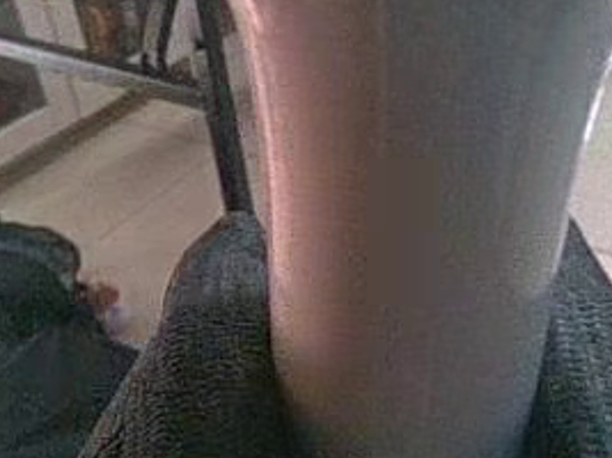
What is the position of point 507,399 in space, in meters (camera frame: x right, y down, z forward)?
(0.014, 0.012, 0.064)

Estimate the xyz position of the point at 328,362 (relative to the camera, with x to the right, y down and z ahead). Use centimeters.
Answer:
(0.2, 0.9, 6.4)

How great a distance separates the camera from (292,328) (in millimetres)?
65

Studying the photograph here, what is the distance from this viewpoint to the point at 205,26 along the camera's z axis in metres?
0.85

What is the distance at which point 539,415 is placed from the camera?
2.63 inches

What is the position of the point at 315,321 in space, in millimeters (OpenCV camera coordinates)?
(1, 6, 63)

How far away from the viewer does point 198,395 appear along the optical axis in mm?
67

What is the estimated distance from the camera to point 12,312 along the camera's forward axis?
1.00m

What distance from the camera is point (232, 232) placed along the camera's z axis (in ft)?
0.27

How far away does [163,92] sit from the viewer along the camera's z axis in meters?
0.94

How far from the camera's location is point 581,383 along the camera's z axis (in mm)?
68

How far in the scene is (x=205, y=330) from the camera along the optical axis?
7.2 centimetres
